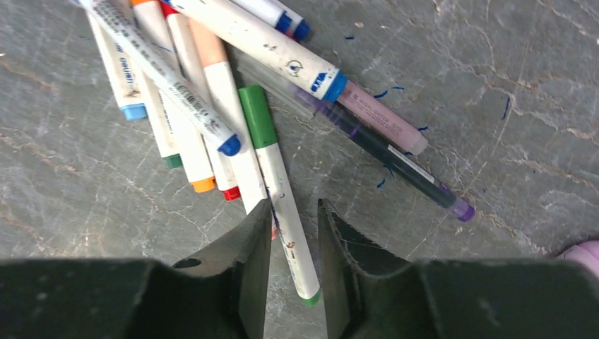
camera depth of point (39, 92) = 16.0cm
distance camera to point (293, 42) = 12.8cm
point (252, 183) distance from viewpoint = 15.3cm
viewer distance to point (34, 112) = 16.3cm
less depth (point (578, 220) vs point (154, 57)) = point (154, 57)
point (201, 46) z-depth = 14.2cm
